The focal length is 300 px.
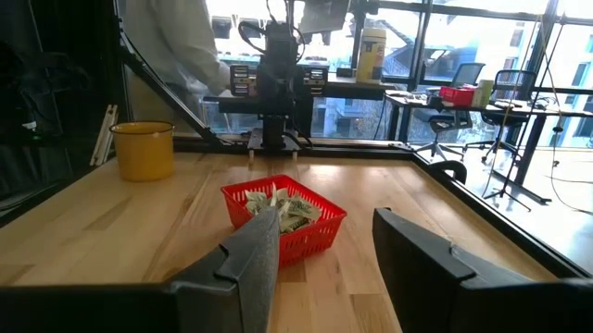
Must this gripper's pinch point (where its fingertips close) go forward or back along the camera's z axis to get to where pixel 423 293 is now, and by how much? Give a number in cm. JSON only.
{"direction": "back", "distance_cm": 3.8}

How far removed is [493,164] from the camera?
321.2 cm

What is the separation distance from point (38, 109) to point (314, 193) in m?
0.805

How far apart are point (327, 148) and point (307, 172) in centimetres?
17.1

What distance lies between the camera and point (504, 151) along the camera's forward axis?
3.325 metres

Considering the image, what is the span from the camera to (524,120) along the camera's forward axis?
2.932 meters

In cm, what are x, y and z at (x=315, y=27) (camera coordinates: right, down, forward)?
(7.5, -67.6, 144.3)

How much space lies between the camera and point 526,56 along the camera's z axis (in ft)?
11.083

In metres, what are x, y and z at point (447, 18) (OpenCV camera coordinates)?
(1.606, -1.626, 3.241)

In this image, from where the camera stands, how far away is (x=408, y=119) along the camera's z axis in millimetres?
2896

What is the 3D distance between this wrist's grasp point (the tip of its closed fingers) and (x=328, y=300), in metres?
0.232

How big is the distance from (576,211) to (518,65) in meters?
1.758

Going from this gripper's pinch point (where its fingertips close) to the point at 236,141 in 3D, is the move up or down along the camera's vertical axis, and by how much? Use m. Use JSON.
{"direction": "up", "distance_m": 0.090}

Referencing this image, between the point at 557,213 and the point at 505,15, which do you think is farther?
the point at 505,15

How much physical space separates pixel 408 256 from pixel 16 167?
40.86 inches

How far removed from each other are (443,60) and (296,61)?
3.412 metres

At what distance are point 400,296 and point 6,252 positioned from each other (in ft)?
1.474

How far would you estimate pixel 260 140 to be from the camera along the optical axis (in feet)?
2.644

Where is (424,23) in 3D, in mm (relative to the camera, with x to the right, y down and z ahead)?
(1332, -1540, 3192)

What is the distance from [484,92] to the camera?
2.576 m

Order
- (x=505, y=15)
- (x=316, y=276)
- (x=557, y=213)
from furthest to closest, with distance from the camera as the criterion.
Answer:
(x=505, y=15)
(x=557, y=213)
(x=316, y=276)

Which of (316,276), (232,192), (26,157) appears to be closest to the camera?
(316,276)

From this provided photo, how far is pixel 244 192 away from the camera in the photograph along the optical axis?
1.349 ft

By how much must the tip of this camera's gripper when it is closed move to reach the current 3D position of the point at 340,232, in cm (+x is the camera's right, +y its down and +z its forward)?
(4.7, 7.5, 32.2)

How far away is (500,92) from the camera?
11.354ft

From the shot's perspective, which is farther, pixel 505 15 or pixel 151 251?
pixel 505 15

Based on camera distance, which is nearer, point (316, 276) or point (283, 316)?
point (283, 316)
